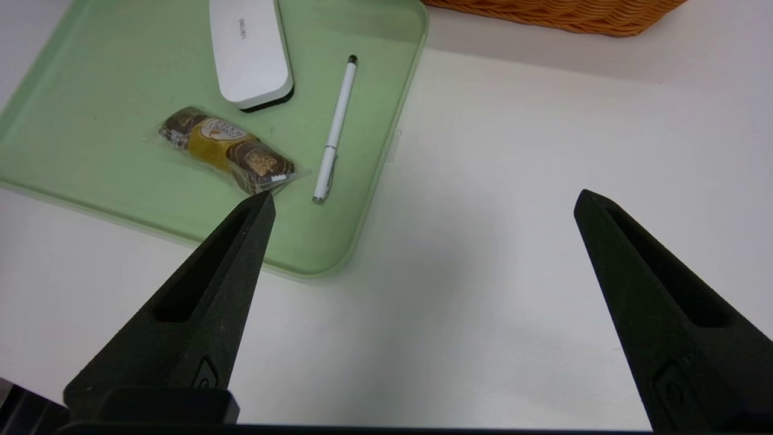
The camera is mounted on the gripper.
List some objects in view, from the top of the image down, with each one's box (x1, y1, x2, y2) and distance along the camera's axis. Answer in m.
- green tray: [0, 0, 428, 277]; 0.371 m
- white rectangular device: [210, 0, 293, 111]; 0.329 m
- white pen: [313, 55, 358, 204]; 0.310 m

